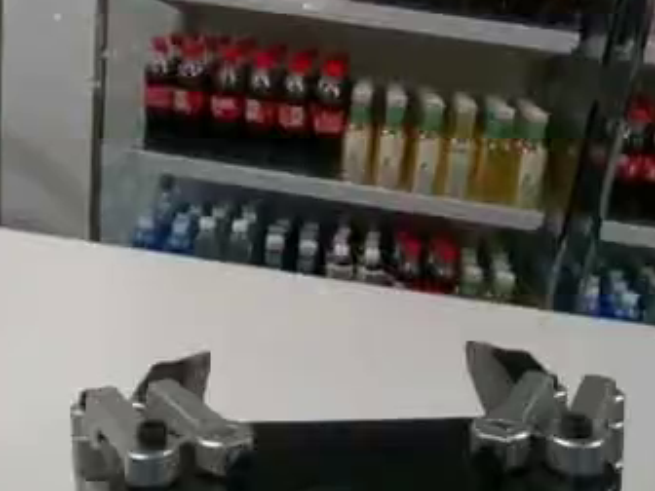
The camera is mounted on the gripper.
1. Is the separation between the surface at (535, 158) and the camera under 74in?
yes
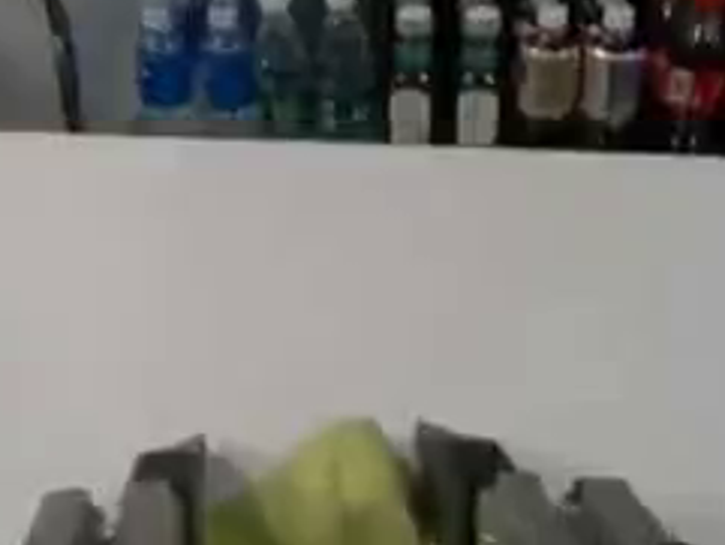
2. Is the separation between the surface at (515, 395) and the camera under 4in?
no
